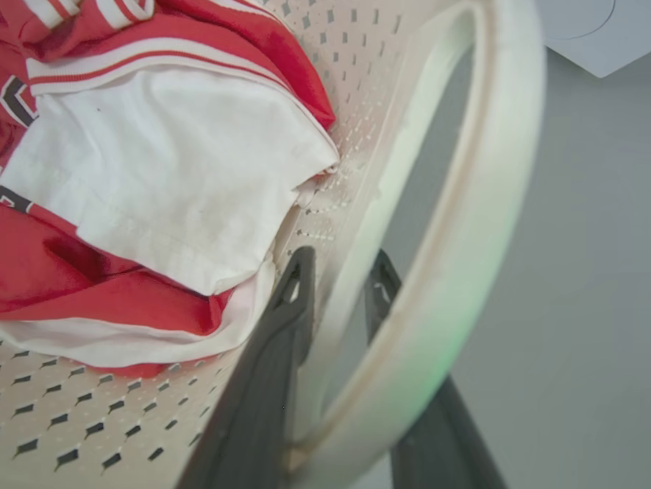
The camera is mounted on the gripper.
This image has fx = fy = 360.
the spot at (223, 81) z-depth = 20 centimeters
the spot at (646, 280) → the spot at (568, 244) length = 7 centimeters
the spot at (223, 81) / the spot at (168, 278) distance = 11 centimeters
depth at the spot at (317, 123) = 20 centimeters
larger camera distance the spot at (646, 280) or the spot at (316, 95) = the spot at (646, 280)
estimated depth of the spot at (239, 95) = 20 centimeters
